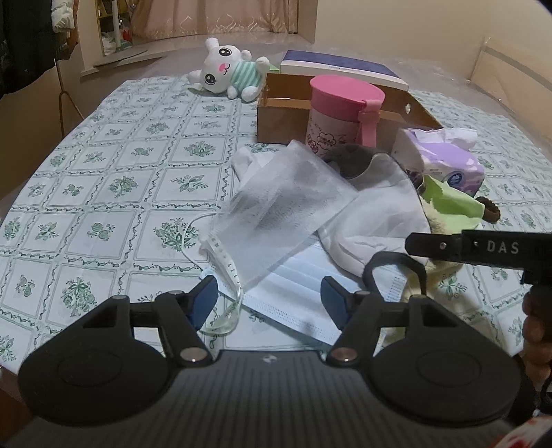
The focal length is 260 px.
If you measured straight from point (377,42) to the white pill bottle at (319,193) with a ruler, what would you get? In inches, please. The camera can't see the white pill bottle from here.
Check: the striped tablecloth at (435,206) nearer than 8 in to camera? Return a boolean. There isn't a striped tablecloth in this view.
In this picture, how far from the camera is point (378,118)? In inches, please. 10.0 in.
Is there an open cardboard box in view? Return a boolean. True
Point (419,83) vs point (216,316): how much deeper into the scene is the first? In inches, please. 23.5 in.
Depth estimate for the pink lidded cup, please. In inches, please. 10.1 in.
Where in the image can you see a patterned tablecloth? (103,192)
